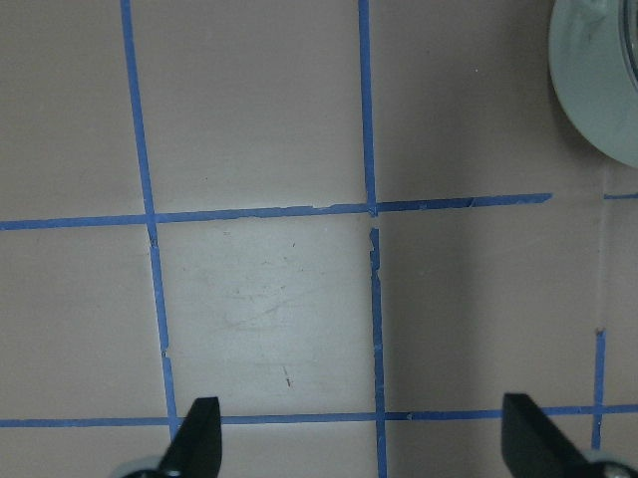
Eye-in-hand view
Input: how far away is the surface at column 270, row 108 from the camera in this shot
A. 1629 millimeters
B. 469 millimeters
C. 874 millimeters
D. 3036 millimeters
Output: B.
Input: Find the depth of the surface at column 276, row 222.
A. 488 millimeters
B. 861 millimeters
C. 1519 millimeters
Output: A.
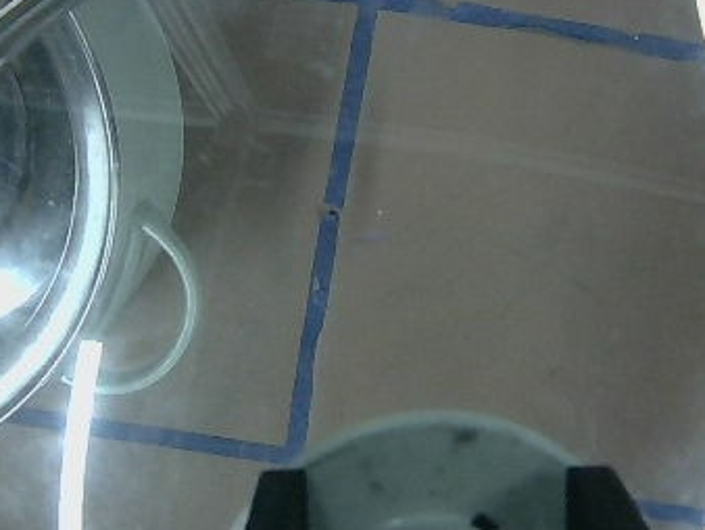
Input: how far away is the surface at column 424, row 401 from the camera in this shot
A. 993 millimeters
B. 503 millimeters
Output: B.
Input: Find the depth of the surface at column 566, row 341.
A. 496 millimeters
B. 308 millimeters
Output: A.
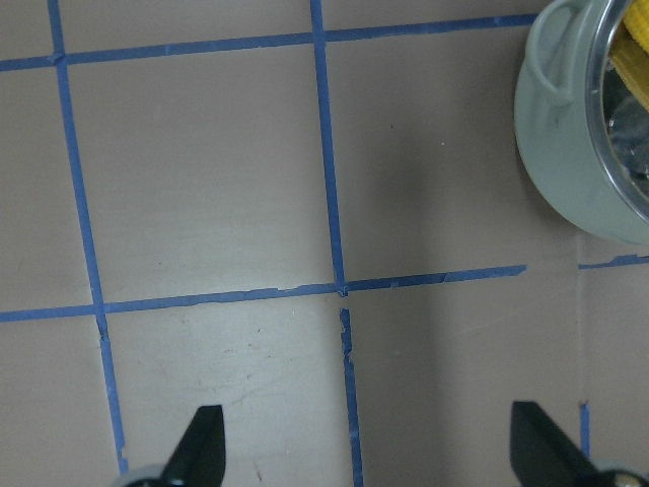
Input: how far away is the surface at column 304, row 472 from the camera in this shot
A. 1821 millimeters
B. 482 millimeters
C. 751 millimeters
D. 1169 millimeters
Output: B.
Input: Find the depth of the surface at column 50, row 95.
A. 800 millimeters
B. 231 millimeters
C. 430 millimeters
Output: C.
